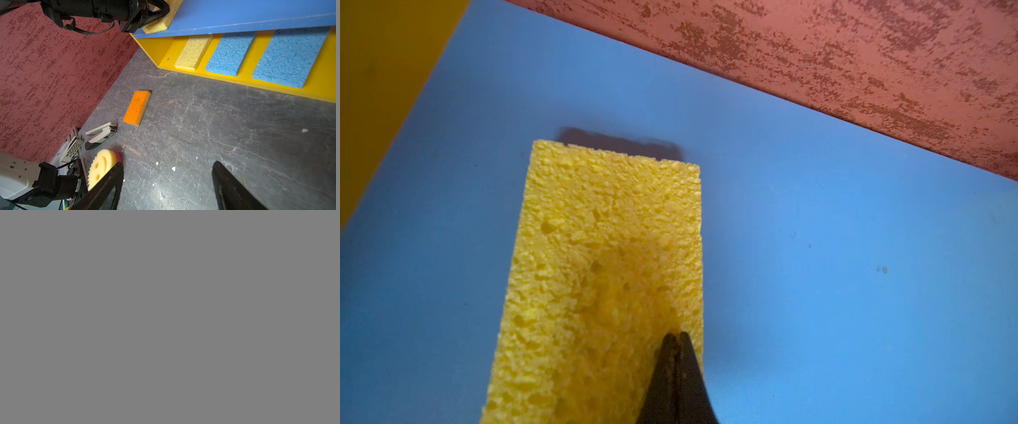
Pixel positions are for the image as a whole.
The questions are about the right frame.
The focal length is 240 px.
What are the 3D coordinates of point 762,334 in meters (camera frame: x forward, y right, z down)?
(0.121, 0.043, 0.058)

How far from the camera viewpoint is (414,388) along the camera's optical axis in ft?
0.274

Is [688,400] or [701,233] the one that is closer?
[688,400]

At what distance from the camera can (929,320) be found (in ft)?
0.501

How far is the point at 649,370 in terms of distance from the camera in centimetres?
8.6

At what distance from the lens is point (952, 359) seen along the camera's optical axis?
0.149 m

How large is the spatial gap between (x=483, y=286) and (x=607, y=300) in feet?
0.173

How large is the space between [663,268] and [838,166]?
151 mm

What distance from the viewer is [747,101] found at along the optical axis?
6.50 inches

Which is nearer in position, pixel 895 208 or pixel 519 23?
pixel 519 23

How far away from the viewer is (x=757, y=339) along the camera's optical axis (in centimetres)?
11.9

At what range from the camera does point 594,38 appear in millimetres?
145

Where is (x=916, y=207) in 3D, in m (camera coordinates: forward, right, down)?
(0.182, 0.183, -0.002)

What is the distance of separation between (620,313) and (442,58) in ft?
0.477

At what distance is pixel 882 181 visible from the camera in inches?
7.09

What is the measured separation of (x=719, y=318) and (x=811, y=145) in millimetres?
130

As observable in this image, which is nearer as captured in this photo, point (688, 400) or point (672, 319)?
point (688, 400)
